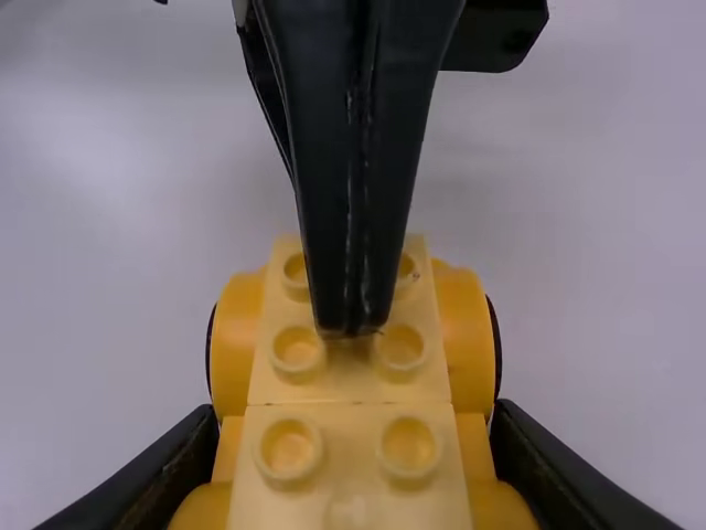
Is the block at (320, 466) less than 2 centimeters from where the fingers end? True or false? false
